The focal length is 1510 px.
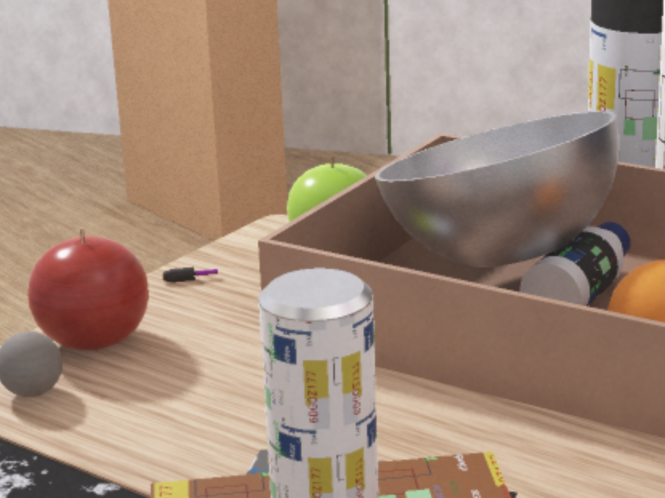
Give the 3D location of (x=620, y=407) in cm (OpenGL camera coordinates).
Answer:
(17.8, -9.8, -92.8)

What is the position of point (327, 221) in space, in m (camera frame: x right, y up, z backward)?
(-0.003, 0.020, -1.104)

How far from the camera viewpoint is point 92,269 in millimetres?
1023

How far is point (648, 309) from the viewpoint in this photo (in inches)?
37.24

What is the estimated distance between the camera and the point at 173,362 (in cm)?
104.0

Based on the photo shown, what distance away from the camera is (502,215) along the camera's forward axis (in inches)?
39.86

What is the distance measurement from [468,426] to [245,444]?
0.455 ft

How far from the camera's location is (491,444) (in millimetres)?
921

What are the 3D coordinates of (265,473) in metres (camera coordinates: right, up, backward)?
(-0.036, -0.120, -0.810)

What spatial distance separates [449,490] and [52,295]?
0.356 meters

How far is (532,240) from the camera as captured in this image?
1.033 meters

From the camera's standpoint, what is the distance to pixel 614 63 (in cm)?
123.0

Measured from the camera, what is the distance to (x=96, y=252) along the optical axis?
3.391 ft

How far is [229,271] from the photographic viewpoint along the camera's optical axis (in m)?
1.181
